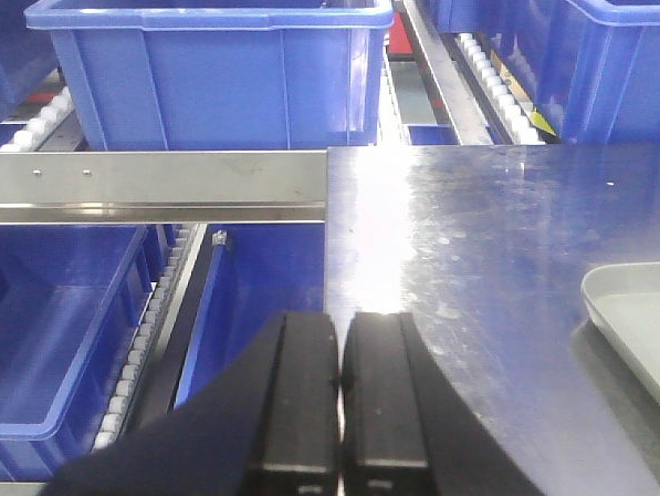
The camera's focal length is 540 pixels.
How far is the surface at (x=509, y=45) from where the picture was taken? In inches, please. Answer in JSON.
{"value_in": 31.3}
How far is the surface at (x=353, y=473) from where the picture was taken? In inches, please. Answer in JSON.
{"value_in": 3.1}
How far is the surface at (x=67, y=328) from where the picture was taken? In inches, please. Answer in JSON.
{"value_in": 43.0}
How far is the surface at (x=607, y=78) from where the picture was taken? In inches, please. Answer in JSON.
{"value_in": 21.9}
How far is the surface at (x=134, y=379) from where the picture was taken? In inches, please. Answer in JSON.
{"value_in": 40.6}
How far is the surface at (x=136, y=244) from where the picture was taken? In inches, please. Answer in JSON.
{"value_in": 41.9}
